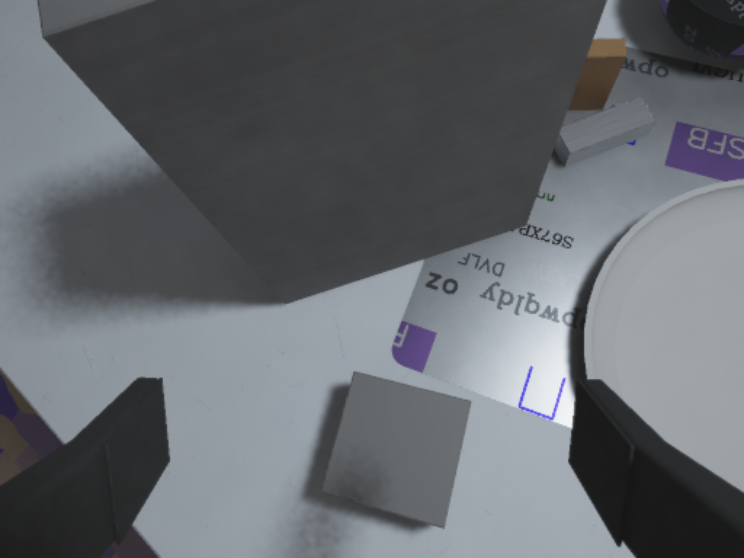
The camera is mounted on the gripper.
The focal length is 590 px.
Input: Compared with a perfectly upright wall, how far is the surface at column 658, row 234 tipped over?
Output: about 59°
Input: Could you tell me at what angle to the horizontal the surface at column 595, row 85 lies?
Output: about 90°
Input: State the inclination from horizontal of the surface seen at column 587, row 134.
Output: about 0°
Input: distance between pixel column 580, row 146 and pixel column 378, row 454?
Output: about 22.5 cm
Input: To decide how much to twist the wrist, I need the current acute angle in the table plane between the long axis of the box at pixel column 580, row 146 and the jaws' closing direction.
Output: about 20°
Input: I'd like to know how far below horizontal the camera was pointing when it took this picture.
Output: about 71°
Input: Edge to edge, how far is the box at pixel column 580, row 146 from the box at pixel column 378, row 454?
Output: about 16.9 cm
